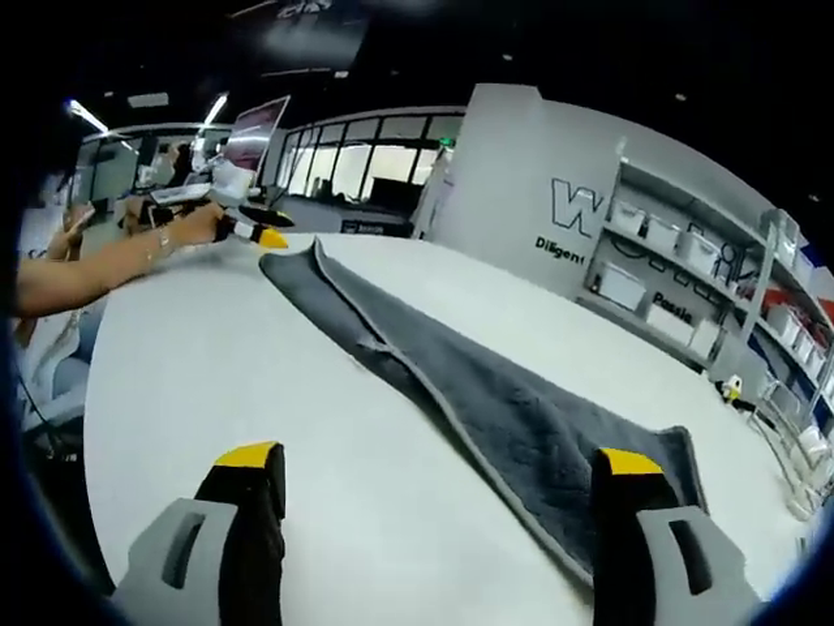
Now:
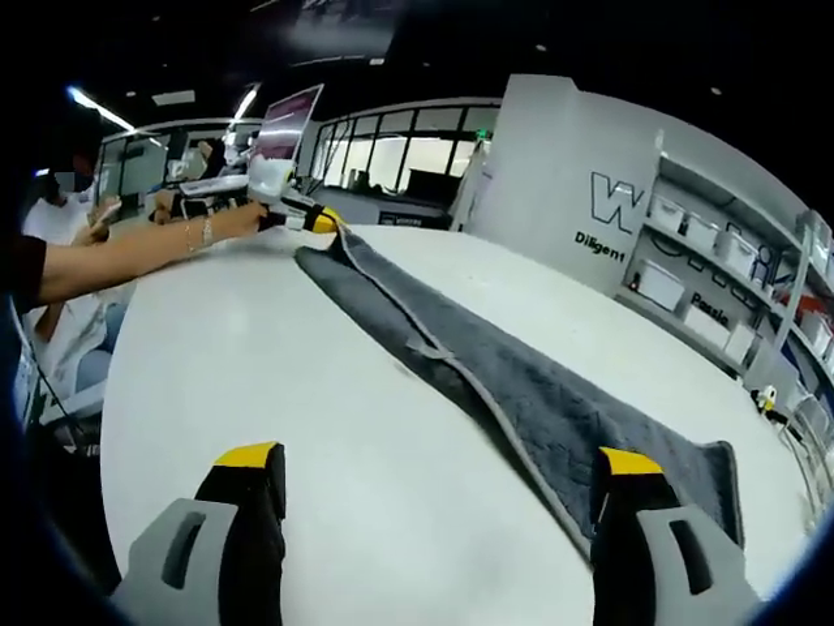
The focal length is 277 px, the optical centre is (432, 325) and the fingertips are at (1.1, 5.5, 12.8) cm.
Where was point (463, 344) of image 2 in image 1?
[412, 342]
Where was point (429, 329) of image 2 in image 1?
[380, 328]
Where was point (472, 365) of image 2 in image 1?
[417, 358]
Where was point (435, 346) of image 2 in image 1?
[384, 341]
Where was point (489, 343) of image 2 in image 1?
[435, 340]
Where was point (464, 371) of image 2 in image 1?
[410, 364]
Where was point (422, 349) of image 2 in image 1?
[372, 345]
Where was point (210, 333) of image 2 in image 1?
[182, 337]
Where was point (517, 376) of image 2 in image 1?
[461, 368]
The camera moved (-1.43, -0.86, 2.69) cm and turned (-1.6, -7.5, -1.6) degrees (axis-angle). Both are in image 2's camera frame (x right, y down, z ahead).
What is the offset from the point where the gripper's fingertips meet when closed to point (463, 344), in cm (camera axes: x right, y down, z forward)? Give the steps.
Same point in image 1: (412, 342)
Lens distortion: small
Corrected for the turn = (412, 342) rotated by (1.6, 7.5, 1.6) degrees = (448, 334)
Disparity in x = 448 - 463 = -15 px
Pixels from centre = 448 - 432 = 16 px
Depth = (focal length × move right - pixels from centre × move ahead) / disparity = (277 × (-1.43) - 16 × 2.69) / (-15) = (-396.11 - 43.04) / (-15) = -439.15 / (-15) = 29.3 cm
Right of the camera = (x - centre x) × depth / focal length = (463 - 432) × 29.3 / 277 = 3.3 cm
Down from the camera = (y - centre y) × depth / focal length = (344 - 325) × 29.3 / 277 = 2.0 cm
Offset = (right, down, depth) - fingertips = (3.3, 2.0, 29.3) - (1.1, 5.5, 12.8) = (2.2, -3.5, 16.5) cm
Between the fingers? no
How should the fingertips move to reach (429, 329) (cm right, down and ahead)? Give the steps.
Same point in image 1: (380, 328)
Lens distortion: small
Corrected for the turn = (380, 328) rotated by (1.6, 7.5, 1.6) degrees = (417, 319)
Disparity in x = 417 - 429 = -12 px
Pixels from centre = 417 - 432 = -15 px
Depth = (focal length × move right - pixels from centre × move ahead) / disparity = (277 × (-1.43) - (-15) × 2.69) / (-12) = (-396.11 - (-40.35)) / (-12) = -355.76 / (-12) = 29.6 cm
Right of the camera = (x - centre x) × depth / focal length = (429 - 432) × 29.6 / 277 = -0.3 cm
Down from the camera = (y - centre y) × depth / focal length = (329 - 325) × 29.6 / 277 = 0.4 cm
Offset = (right, down, depth) - fingertips = (-0.3, 0.4, 29.6) - (1.1, 5.5, 12.8) = (-1.4, -5.1, 16.8) cm
Between the fingers? no
